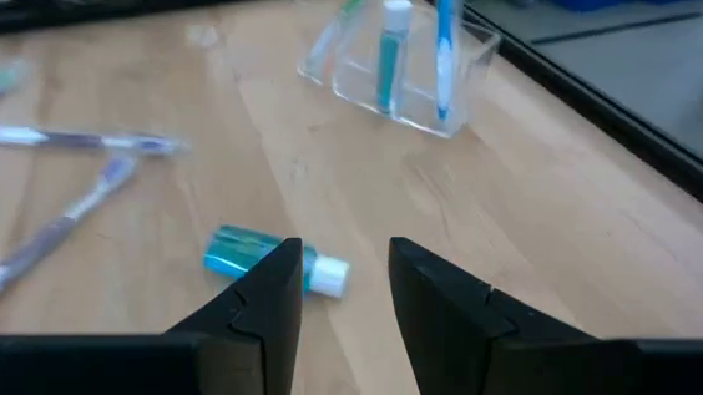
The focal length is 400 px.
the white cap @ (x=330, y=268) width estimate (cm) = 2.0
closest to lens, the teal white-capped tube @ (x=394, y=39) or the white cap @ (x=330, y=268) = white cap
